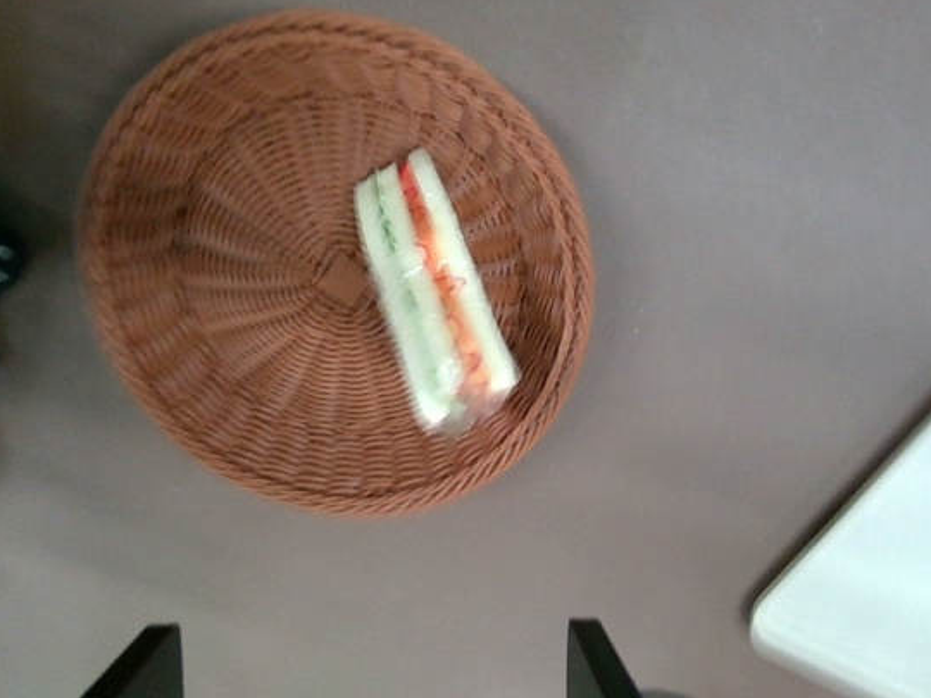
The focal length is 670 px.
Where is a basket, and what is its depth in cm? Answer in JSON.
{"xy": [207, 299], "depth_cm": 41.6}
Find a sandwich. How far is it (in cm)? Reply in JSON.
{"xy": [431, 290], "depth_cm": 33.1}
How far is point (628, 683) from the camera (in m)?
0.122
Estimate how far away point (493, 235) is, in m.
0.391
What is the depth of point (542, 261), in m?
0.379
